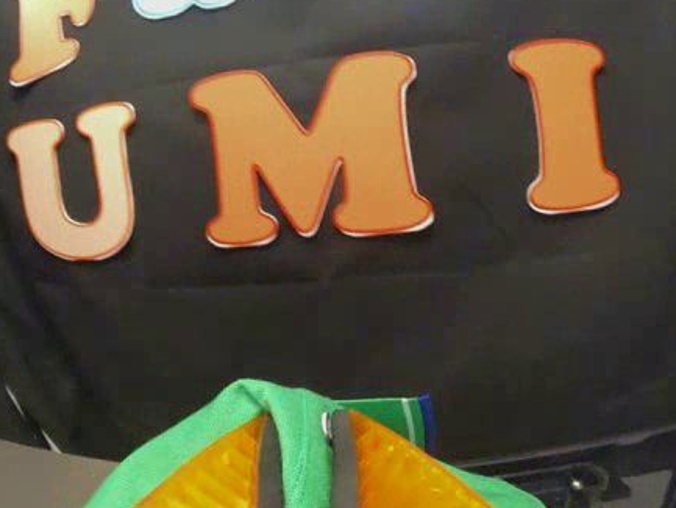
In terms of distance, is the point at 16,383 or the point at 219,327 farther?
the point at 16,383

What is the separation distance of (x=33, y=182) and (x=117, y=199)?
0.796ft

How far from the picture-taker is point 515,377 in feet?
2.709

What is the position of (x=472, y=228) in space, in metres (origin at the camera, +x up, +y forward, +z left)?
(0.043, 0.802, -0.216)

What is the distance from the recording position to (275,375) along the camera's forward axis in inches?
36.29

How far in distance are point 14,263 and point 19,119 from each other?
1.281ft

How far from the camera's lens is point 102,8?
0.875 metres

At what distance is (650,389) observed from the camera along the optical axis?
79.0 cm

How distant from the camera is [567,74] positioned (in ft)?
2.445

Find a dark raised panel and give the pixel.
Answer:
[622,479]

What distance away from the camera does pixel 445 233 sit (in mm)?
810

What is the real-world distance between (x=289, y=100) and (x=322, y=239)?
0.275 meters

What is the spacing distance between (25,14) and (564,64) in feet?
3.809

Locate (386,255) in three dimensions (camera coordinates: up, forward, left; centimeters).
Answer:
(-0.4, 83.5, -7.9)

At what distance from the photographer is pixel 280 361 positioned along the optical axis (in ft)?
2.993

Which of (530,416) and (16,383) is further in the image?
(16,383)

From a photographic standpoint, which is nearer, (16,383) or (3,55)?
(3,55)

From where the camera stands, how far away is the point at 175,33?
0.850m
